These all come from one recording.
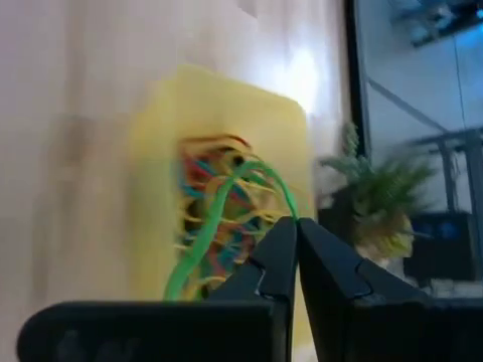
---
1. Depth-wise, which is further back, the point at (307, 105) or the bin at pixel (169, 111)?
point at (307, 105)
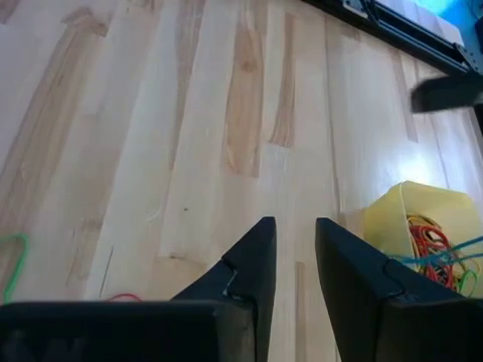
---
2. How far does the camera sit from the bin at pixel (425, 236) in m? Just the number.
0.36
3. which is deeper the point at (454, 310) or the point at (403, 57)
point at (403, 57)
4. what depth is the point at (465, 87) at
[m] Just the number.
0.18
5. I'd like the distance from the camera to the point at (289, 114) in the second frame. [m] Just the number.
0.40
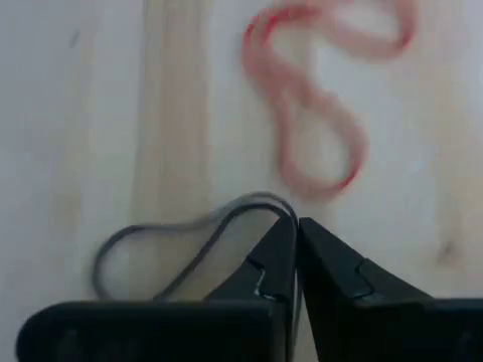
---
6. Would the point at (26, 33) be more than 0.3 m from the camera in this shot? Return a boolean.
false
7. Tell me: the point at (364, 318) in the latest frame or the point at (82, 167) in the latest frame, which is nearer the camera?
point at (364, 318) in the latest frame
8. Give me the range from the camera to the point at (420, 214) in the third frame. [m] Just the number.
0.11
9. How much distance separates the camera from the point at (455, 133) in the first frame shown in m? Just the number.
2.72
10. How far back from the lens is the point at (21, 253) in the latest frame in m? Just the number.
0.11
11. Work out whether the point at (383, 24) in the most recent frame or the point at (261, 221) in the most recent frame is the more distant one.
point at (383, 24) in the most recent frame
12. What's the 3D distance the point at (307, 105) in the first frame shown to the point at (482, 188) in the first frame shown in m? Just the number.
2.66
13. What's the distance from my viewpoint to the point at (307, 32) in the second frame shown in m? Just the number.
0.48
